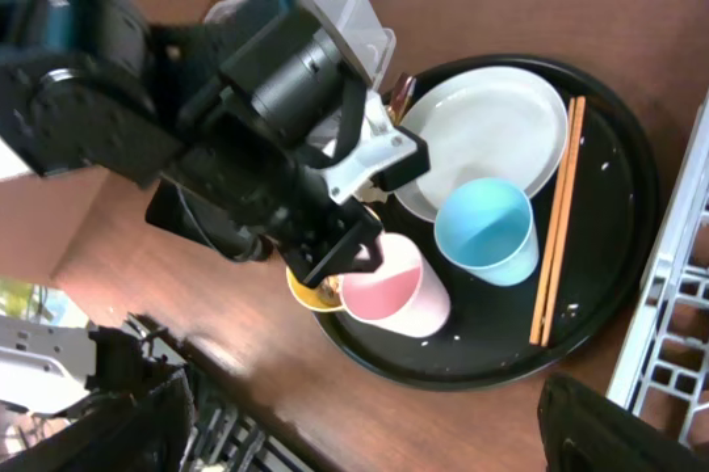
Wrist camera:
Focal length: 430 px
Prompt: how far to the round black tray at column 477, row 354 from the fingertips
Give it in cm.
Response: approx. 31 cm

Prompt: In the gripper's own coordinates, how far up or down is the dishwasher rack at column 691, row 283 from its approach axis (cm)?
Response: down 9 cm

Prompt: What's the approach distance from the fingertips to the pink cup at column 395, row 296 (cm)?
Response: approx. 24 cm

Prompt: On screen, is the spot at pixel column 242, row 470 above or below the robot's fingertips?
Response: below

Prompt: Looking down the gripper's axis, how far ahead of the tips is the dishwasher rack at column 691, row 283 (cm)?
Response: approx. 20 cm

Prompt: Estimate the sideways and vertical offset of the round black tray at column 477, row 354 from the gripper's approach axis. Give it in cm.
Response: right 10 cm; down 18 cm

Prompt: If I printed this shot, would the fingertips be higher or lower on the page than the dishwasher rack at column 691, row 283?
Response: lower

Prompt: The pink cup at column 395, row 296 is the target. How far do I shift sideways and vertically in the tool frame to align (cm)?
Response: right 3 cm; down 13 cm

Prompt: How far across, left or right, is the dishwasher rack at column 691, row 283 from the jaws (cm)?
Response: right 24 cm

